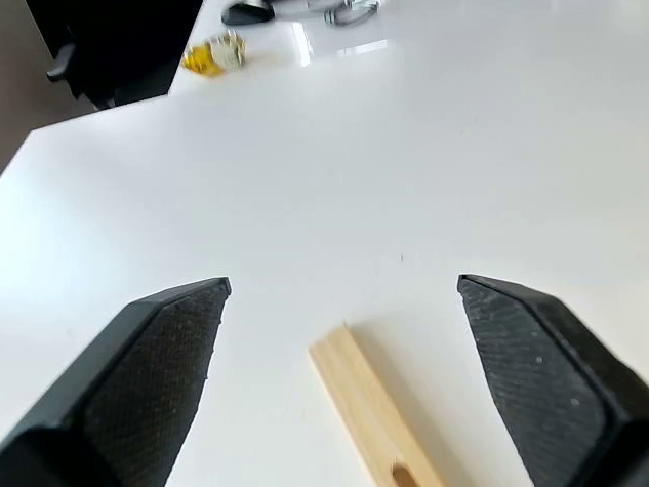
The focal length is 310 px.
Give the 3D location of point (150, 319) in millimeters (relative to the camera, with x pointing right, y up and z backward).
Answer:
(-36, -16, -65)

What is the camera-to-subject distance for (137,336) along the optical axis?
0.200ft

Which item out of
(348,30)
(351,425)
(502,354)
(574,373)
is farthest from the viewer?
(348,30)

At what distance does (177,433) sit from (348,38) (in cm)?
54.2

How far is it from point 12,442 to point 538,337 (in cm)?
9.0

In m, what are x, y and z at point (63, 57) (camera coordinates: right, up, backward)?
(-0.765, 0.541, -0.961)

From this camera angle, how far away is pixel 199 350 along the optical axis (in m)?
0.081

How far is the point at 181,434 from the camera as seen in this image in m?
0.071

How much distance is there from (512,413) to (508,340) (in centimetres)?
1.7

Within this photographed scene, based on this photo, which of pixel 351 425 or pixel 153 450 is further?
pixel 351 425

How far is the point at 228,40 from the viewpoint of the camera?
493mm

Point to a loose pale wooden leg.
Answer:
[369, 409]

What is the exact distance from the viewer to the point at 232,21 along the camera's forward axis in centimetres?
59.5

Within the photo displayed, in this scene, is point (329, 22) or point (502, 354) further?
point (329, 22)

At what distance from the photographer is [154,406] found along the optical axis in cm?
6.2

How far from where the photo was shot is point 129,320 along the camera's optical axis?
65mm

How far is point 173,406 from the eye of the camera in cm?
6.8
